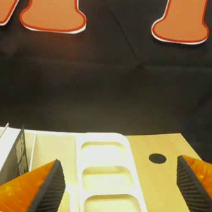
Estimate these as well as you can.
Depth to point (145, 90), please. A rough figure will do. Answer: Approximately 62 cm.
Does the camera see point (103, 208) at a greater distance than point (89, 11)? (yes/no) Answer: No.
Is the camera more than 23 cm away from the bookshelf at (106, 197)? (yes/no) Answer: Yes.
